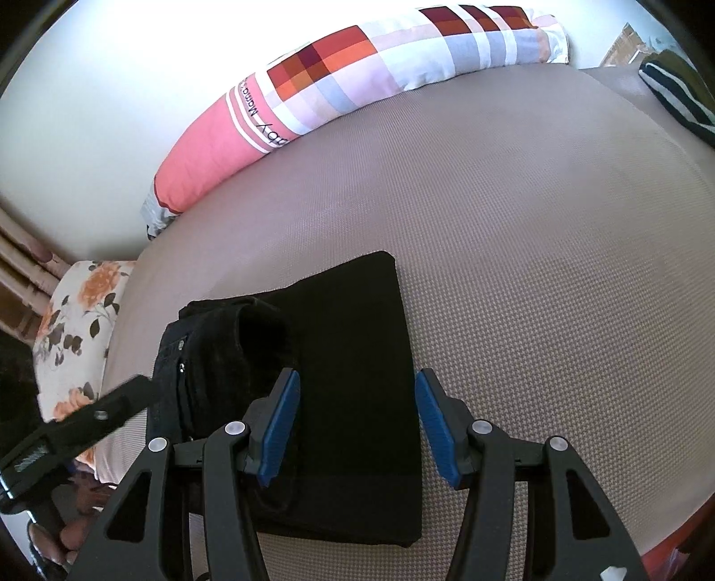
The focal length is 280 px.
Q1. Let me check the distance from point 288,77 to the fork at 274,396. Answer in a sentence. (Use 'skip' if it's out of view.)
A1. skip

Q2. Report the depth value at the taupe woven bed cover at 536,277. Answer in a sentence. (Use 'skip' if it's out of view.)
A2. It's 15.9 cm away.

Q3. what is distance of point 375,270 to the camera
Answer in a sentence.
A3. That's 20.1 cm.

